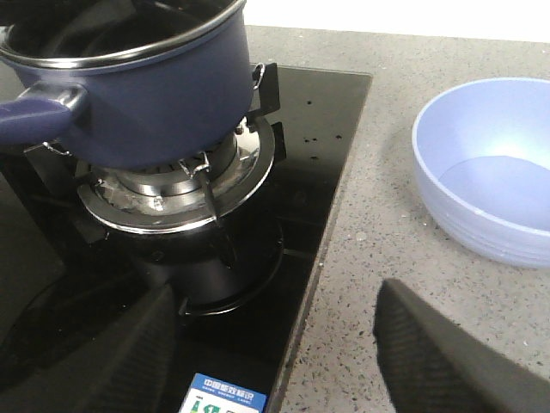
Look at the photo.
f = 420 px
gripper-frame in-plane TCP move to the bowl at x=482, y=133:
right by 16 cm / up by 0 cm
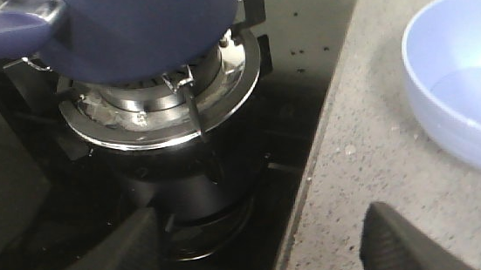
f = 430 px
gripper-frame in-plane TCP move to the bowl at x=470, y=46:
right by 16 cm / up by 1 cm
